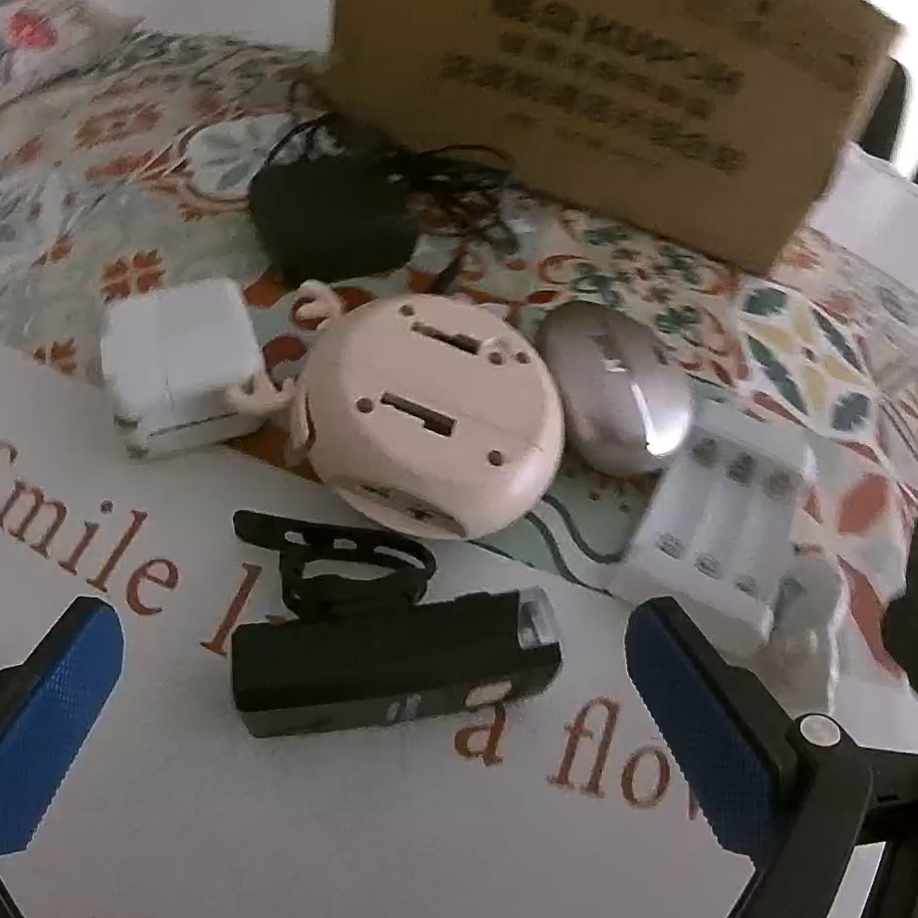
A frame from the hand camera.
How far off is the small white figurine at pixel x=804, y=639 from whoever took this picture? 0.130 m.
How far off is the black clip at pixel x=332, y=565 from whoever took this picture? 0.145 m.
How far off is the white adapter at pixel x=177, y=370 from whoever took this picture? 0.153 m.
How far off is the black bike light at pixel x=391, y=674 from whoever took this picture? 0.119 m.
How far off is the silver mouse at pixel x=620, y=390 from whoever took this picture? 0.165 m.
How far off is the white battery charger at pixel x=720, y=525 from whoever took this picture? 0.160 m.
